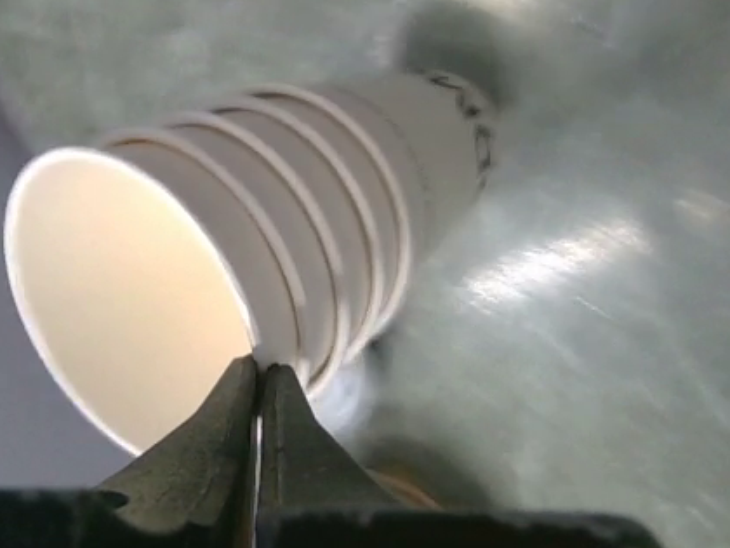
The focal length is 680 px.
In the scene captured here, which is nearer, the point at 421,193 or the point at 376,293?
the point at 376,293

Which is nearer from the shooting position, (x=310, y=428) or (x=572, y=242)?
(x=310, y=428)

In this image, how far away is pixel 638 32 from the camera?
29.9cm

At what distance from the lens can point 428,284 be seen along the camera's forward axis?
0.38 m

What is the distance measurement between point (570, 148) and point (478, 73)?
2.15 inches

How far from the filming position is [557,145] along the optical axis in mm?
326

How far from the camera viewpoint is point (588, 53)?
0.31 m

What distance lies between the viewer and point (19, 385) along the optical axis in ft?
1.25

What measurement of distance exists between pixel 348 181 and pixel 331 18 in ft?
0.61

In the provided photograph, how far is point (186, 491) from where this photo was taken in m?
0.08

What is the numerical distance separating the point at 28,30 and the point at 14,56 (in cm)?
2.1

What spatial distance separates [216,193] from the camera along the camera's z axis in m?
0.14

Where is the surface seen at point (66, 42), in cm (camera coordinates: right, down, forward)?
(-17.1, -13.4, 37.9)

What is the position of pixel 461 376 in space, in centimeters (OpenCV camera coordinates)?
(5.4, 5.8, 39.2)

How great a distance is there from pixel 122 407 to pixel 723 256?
0.27 m

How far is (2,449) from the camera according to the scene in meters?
0.36

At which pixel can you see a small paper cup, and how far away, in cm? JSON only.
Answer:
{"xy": [131, 300], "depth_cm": 19.0}

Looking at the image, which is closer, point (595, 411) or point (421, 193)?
point (421, 193)
